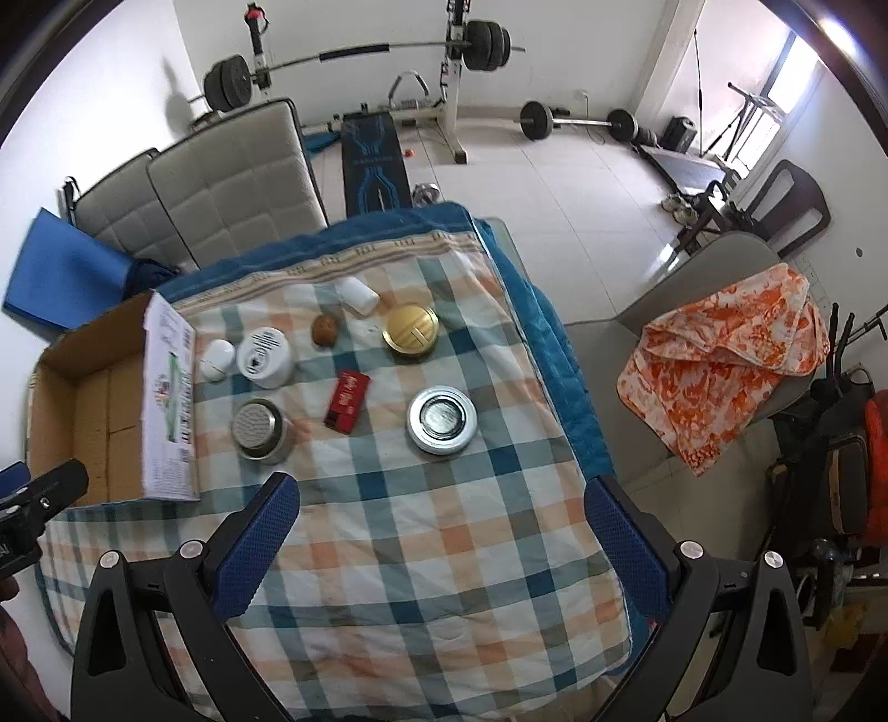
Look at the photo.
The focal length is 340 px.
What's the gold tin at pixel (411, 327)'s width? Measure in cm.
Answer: Around 6.2 cm across.
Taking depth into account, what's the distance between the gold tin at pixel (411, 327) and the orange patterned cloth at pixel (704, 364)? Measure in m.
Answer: They're about 0.667 m apart.
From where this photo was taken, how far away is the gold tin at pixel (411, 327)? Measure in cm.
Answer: About 39.3 cm from the camera.
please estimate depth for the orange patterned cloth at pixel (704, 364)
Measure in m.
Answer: Approximately 0.606 m.
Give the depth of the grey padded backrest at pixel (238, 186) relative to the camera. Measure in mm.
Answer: Estimated at 636 mm.
